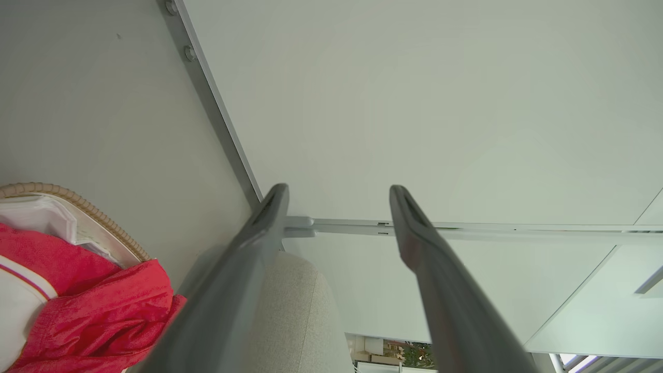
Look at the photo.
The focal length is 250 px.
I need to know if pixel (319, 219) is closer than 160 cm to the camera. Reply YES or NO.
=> YES
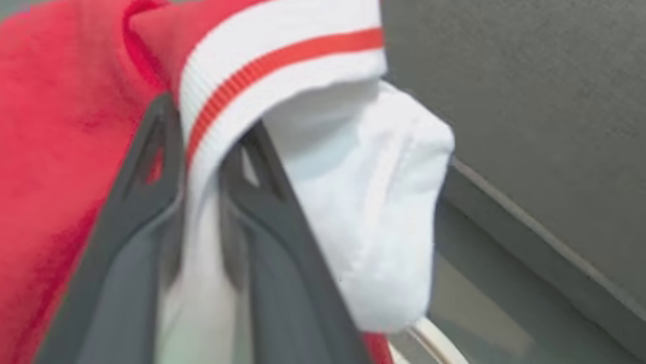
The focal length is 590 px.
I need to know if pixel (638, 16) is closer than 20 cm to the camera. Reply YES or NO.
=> NO
